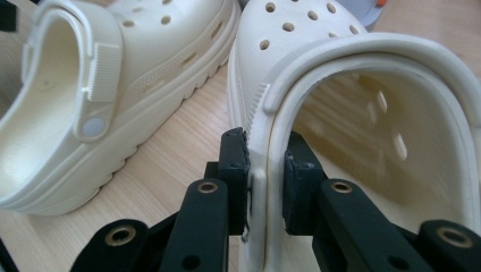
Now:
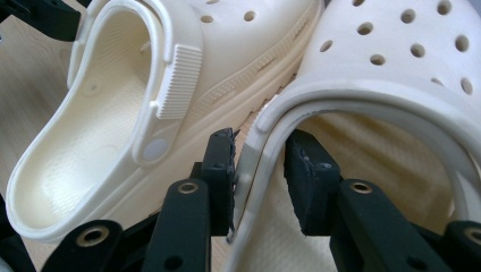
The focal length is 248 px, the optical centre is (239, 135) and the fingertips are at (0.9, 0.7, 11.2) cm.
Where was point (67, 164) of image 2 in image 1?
[26, 149]
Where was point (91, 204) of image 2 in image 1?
[42, 173]
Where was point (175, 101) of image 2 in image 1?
[102, 87]
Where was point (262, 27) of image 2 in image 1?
[178, 28]
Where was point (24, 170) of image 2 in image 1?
out of view
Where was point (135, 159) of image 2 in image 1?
[76, 135]
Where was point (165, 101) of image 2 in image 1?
[93, 87]
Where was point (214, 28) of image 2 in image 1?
[134, 30]
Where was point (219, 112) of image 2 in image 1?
[152, 98]
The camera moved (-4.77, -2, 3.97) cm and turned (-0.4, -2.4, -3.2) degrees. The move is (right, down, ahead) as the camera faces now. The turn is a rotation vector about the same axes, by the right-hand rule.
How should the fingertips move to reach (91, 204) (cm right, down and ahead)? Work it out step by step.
In image 1: (42, 173)
Lens distortion: small
Without the rotation = (42, 173) rotated by (0.4, 2.4, 3.2) degrees = (57, 160)
Shift in y = 160 − 204 = -44 px
Pixels from centre = 160 − 135 = 25 px
Depth = (focal length × move down − pixels from centre × move ahead) ÷ shift = (248 × (-2) − 25 × 3.97) ÷ (-44) = (-496 − 99.25) ÷ (-44) = -595.25 ÷ (-44) = 13.5 cm
Right of the camera ≈ -8.2 cm
Down from the camera ≈ 3.8 cm
From the fingertips = (right, down, depth) − fingertips = (-8.2, 3.8, 13.5) − (0.9, 0.7, 11.2) = (-9.1, 3.1, 2.3) cm
If I closed now, would that point be between the fingertips? no
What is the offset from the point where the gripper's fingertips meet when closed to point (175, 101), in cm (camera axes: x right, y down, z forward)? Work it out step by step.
In image 1: (102, 87)
Lens distortion: small
Without the rotation = (102, 87) rotated by (0.4, 2.4, 3.2) degrees = (118, 79)
Shift in x = 118 − 175 = -57 px
Pixels from centre = 118 − 239 = -121 px
Depth = (focal length × move right − pixels from centre × move ahead) ÷ shift = (248 × (-4.77) − (-121) × 3.97) ÷ (-57) = (-1182.96 − (-480.37)) ÷ (-57) = -702.59 ÷ (-57) = 12.3 cm
Right of the camera = (x − centre x) × depth ÷ focal length = (175 − 239) × 12.3 ÷ 248 = -3.2 cm
Down from the camera = (y − centre y) × depth ÷ focal length = (101 − 135) × 12.3 ÷ 248 = -1.7 cm
From the fingertips = (right, down, depth) − fingertips = (-3.2, -1.7, 12.3) − (0.9, 0.7, 11.2) = (-4.1, -2.4, 1.1) cm
If I closed now, would that point be between the fingertips? no
